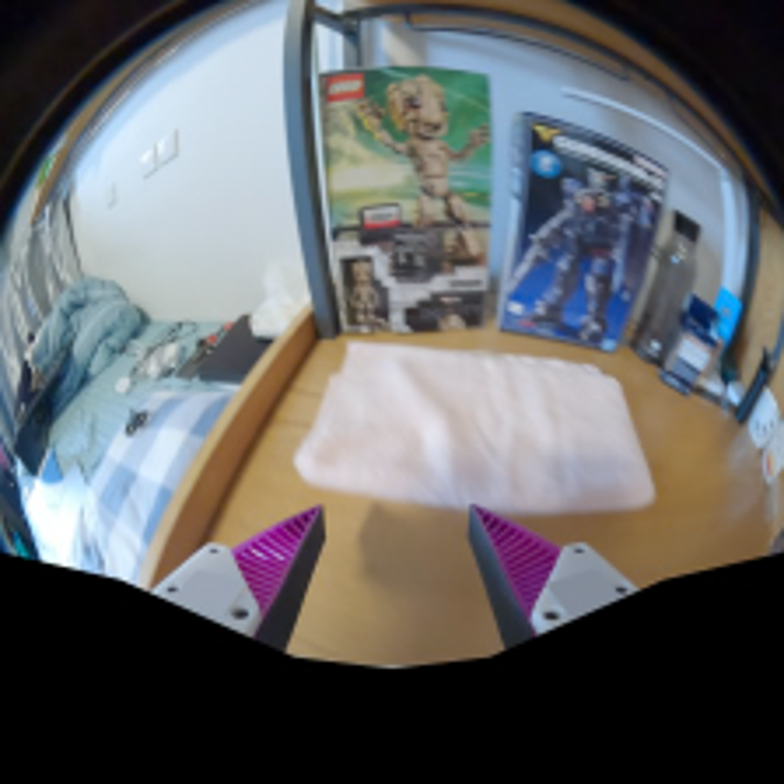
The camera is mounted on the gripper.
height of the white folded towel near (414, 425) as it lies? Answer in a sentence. The white folded towel near (414, 425) rises 16 mm from the table.
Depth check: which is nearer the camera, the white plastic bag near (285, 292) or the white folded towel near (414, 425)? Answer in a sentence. Of the white plastic bag near (285, 292) and the white folded towel near (414, 425), the lower depth value goes to the white folded towel.
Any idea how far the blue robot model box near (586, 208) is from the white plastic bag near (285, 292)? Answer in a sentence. From the blue robot model box near (586, 208) to the white plastic bag near (285, 292) it is 546 mm.
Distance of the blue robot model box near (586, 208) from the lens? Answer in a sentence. The distance from the camera to the blue robot model box near (586, 208) is 243 mm.
